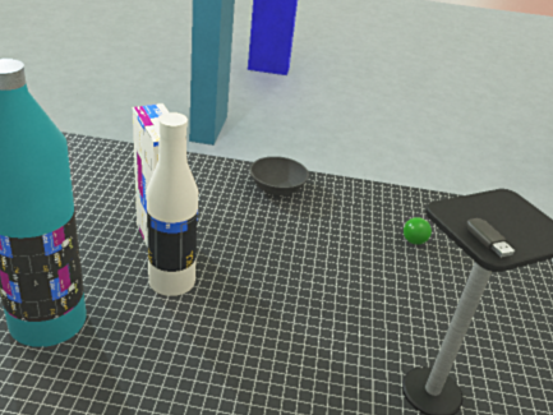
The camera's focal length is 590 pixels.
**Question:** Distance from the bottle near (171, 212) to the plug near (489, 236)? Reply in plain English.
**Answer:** Measured in 3D, the distance from the plug near (489, 236) to the bottle near (171, 212) is 340 millimetres.

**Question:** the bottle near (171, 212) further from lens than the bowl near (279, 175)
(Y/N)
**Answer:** N

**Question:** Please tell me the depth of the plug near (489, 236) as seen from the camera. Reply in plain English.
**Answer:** The camera's distance to the plug near (489, 236) comes out to 484 millimetres.

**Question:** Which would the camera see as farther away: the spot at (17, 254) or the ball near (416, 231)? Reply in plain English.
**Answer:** Depth comparison of the spot at (17, 254) and the ball near (416, 231): the farther is the ball near (416, 231).

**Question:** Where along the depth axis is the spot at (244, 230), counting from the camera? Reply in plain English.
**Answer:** From where the picture was taken, the spot at (244, 230) is about 858 millimetres away.

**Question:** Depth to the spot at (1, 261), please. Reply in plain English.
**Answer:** From the viewpoint of this photo, the spot at (1, 261) is 575 millimetres away.

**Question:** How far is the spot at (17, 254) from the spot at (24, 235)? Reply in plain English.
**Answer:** The straight-line distance between the spot at (17, 254) and the spot at (24, 235) is 26 millimetres.

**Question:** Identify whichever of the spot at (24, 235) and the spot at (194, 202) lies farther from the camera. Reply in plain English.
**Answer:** Out of the spot at (24, 235) and the spot at (194, 202), the one further from the camera is the spot at (194, 202).

